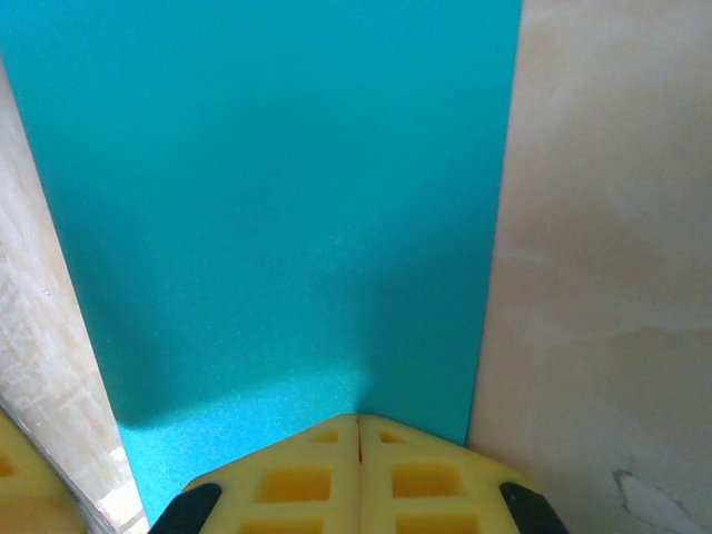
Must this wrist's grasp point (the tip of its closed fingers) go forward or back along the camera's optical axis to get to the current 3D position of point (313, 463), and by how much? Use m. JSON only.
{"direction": "back", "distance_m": 0.023}

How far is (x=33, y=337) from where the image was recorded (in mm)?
241

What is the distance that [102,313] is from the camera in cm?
14.4

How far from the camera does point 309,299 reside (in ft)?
0.29

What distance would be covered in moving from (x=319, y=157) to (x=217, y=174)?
0.03m

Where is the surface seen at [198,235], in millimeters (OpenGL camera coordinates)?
(-37, 9, -103)

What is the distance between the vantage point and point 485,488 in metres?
0.06

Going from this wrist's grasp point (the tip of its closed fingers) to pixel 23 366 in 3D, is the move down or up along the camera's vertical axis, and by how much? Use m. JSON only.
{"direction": "down", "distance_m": 0.027}

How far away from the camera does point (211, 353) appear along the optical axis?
117 mm

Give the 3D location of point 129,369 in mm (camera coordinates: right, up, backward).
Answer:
(-75, -32, -143)

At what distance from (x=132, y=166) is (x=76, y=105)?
0.02 meters

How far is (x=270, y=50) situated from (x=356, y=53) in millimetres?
18

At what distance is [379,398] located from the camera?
0.280 ft

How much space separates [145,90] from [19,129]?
94 mm

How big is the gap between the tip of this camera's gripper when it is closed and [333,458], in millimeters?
23

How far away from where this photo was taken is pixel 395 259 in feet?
0.24

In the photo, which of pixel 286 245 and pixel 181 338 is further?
pixel 181 338

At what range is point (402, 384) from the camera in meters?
0.08

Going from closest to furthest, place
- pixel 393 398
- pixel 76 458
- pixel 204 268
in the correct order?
pixel 393 398 < pixel 204 268 < pixel 76 458

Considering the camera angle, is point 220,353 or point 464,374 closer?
point 464,374

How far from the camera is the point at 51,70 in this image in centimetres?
11.2

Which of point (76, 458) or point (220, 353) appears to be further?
point (76, 458)

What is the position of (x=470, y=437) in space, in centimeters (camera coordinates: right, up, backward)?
(2.0, -2.9, -7.6)

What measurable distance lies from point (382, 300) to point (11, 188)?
18.6 cm

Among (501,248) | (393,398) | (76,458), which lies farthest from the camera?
(76,458)

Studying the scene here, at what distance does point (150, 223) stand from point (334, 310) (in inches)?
2.44

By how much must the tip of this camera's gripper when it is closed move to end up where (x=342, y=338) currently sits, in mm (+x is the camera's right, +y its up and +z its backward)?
(-3, 22, 7)
